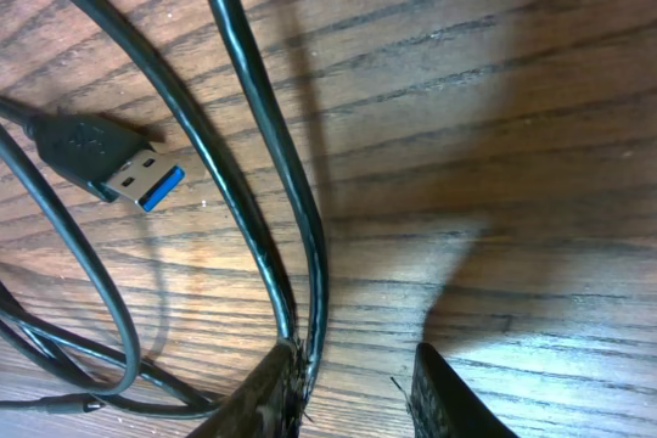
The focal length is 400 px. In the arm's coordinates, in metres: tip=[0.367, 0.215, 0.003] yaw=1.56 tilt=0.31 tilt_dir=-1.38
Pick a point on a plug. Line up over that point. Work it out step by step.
Plug: at (101, 156)
Going straight down, the gripper lands at: (375, 333)
Error right in the picture ≈ -0.066 m
Error up in the picture ≈ 0.043 m
Picture right, in the arm's axes = (cos(yaw), sin(yaw)) = (cos(1.56), sin(1.56)) = (0.011, 1.000)
Picture up, in the arm's axes = (-sin(yaw), cos(yaw)) = (-1.000, 0.011)
Move = error right × picture right + error up × picture up = -0.066 × (0.011, 1.000) + 0.043 × (-1.000, 0.011) = (-0.044, -0.066) m
Target = tip + move = (0.367, 0.215) + (-0.044, -0.066) = (0.323, 0.149) m
Length of the move = √((-0.044)² + (-0.066)²) = 0.079 m
Lined up before the move (within 0.02 m)? 0.079 ≥ 0.02, so no
